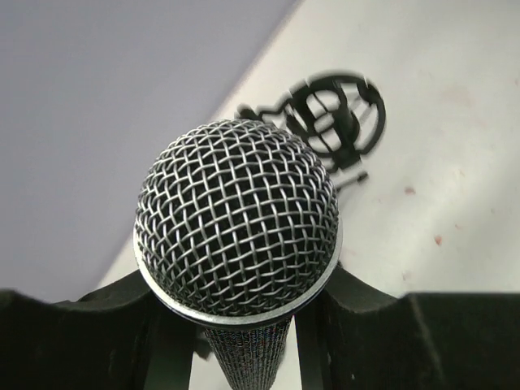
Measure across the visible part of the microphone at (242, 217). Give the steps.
True size ~ 5.4 cm
Endpoints: (188, 319), (289, 132)
Size in the image = sqrt((289 - 188)**2 + (319 - 132)**2) = 213 px
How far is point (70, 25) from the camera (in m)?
0.50
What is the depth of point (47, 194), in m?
0.58
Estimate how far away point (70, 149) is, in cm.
58.1
